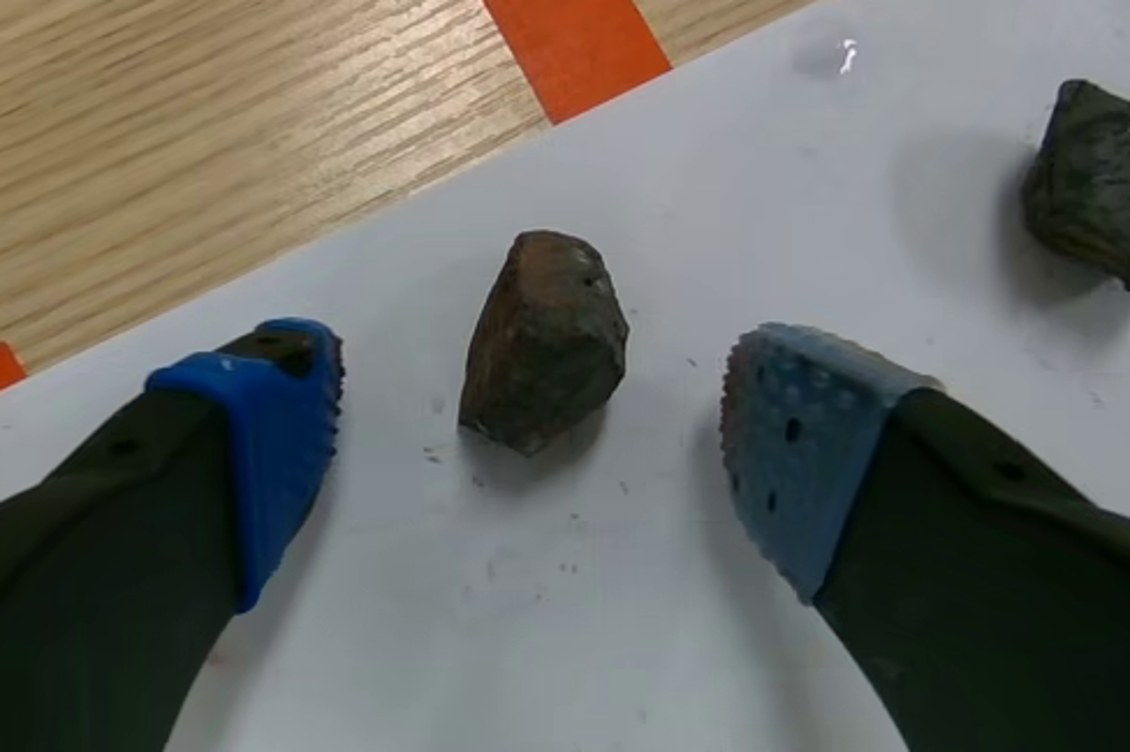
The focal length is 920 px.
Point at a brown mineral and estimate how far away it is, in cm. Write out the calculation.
Location: (540, 343)
Edges: (509, 446), (592, 248)
Apparent size = sqrt((592 - 509)**2 + (446 - 248)**2) = 215 px
True size ~ 2.7 cm
Distance = focal length * true size / apparent size = 920 * 2.7 / 215 = 11.6 cm
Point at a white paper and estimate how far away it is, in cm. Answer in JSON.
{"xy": [610, 709], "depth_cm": 11.9}
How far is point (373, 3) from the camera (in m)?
0.134
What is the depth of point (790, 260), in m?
0.129
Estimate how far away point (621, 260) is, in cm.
12.8
